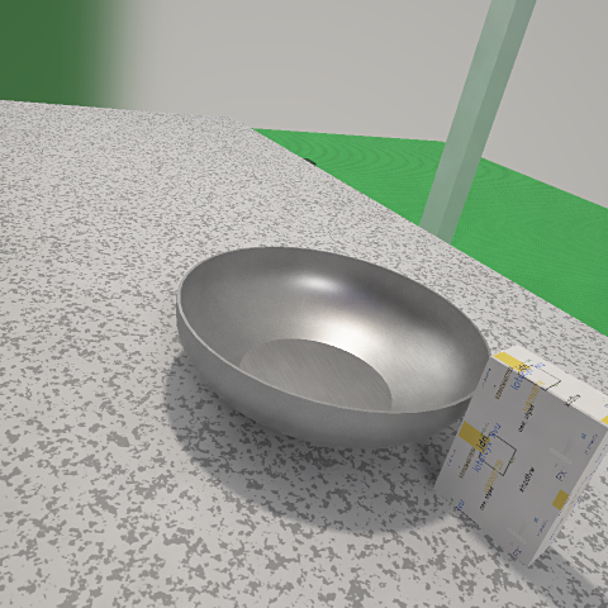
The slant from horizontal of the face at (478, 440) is 90°.
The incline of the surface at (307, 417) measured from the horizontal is 82°.
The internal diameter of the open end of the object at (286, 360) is 8.6 in.
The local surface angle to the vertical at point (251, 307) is 53°.
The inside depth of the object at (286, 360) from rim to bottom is 2.4 in.
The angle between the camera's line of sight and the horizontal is 27°.
